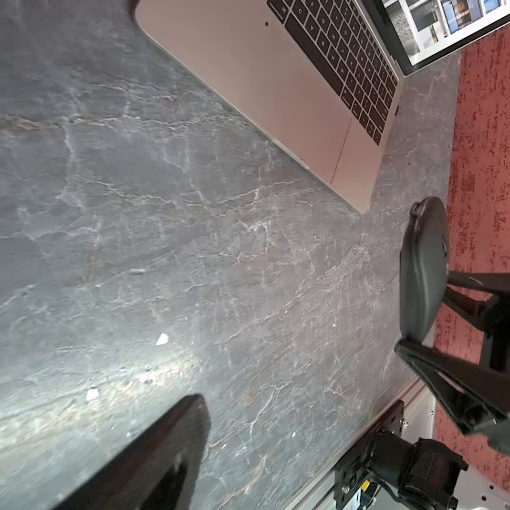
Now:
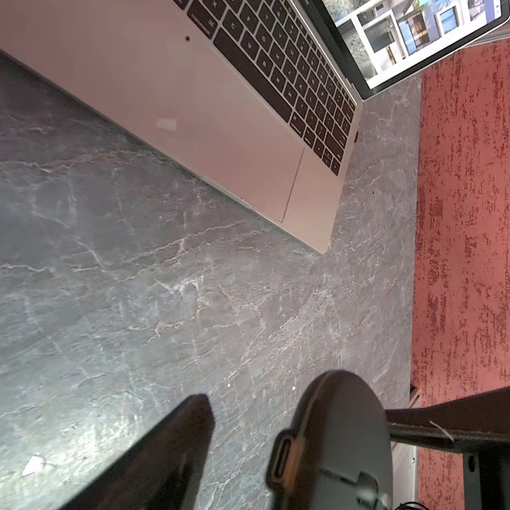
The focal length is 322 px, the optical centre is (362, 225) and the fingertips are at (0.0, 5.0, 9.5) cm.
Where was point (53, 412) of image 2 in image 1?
[174, 306]
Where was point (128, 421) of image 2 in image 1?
[218, 323]
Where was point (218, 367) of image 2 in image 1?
[278, 296]
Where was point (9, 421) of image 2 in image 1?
[149, 305]
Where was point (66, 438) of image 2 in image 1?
[181, 325]
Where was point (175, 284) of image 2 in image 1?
[251, 224]
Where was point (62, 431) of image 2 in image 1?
[178, 320]
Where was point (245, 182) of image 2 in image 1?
[304, 144]
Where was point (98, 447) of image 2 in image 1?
[200, 336]
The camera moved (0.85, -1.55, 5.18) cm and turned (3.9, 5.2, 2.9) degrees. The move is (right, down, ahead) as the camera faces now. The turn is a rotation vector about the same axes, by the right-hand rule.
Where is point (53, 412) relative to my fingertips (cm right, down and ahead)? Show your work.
Match in image 1: (174, 306)
Lens distortion: small
With the camera's turn undone = (174, 306) rotated by (-3.9, -5.2, -2.9) degrees = (133, 347)
Disparity in x = 133 - 53 = 80 px
Pixels from centre = 133 - 362 = -229 px
Depth = (focal length × move right - pixels from centre × move ahead) / disparity = (322 × 0.85 - (-229) × 5.18) / 80 = (273.7 - (-1186.22)) / 80 = 1459.92 / 80 = 18.2 cm
Right of the camera ≈ -17.5 cm
Down from the camera ≈ 10.0 cm
Offset = (right, down, depth) - fingertips = (-17.5, 10.0, 18.2) - (0.0, 5.0, 9.5) = (-17.5, 5.0, 8.7) cm
Between the fingers? no
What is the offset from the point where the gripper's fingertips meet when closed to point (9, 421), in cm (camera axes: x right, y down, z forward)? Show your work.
Match in image 1: (149, 305)
Lens distortion: small
With the camera's turn undone = (149, 305) rotated by (-3.9, -5.2, -2.9) degrees = (104, 348)
Disparity in x = 104 - 9 = 95 px
Pixels from centre = 104 - 362 = -258 px
Depth = (focal length × move right - pixels from centre × move ahead) / disparity = (322 × 0.85 - (-258) × 5.18) / 95 = (273.7 - (-1336.44)) / 95 = 1610.14 / 95 = 16.9 cm
Right of the camera ≈ -18.6 cm
Down from the camera ≈ 9.7 cm
Offset = (right, down, depth) - fingertips = (-18.6, 9.7, 16.9) - (0.0, 5.0, 9.5) = (-18.6, 4.7, 7.4) cm
Between the fingers? no
